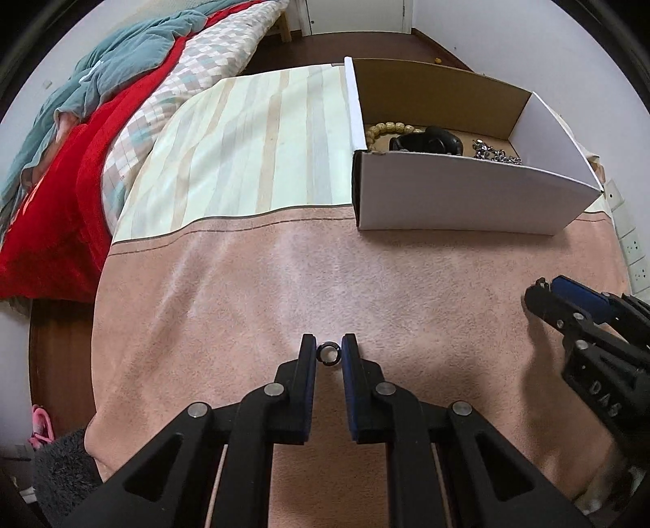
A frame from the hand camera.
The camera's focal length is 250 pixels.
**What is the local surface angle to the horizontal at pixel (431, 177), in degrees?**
89 degrees

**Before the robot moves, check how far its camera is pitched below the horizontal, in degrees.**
68 degrees

